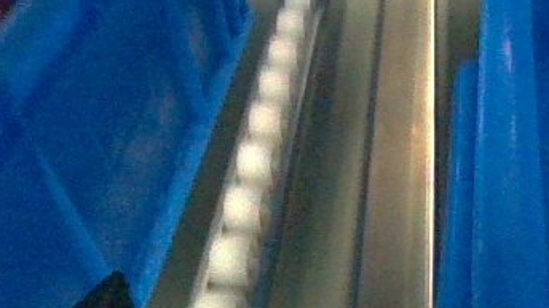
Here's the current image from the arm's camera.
Relative to my fingertips, how far to the side is the roller track at (240, 281)? Measure in cm.
4.1 cm to the left

how far till the fingertips are even with the roller track at (240, 281)
Measure in cm.
18.6 cm

